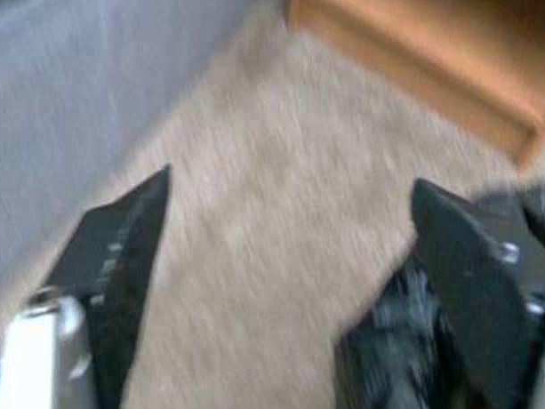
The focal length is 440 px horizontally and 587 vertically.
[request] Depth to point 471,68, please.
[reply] 0.594 m or so.
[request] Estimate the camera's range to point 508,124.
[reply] Looks like 0.607 m.
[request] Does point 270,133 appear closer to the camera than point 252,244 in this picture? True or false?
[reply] False
